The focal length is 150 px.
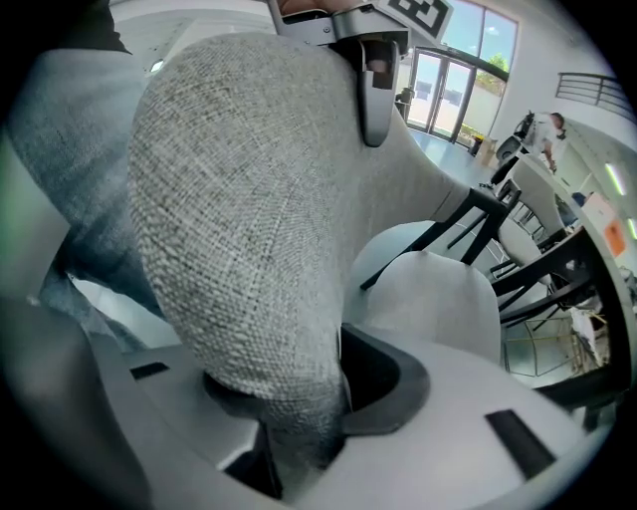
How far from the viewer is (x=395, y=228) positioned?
39.16 inches

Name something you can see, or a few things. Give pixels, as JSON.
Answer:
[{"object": "backrest", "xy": [248, 220]}]

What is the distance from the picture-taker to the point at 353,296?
2.471ft

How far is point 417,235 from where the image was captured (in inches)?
37.46

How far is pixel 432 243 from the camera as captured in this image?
90.8 cm

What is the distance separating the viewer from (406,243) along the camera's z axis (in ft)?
3.016
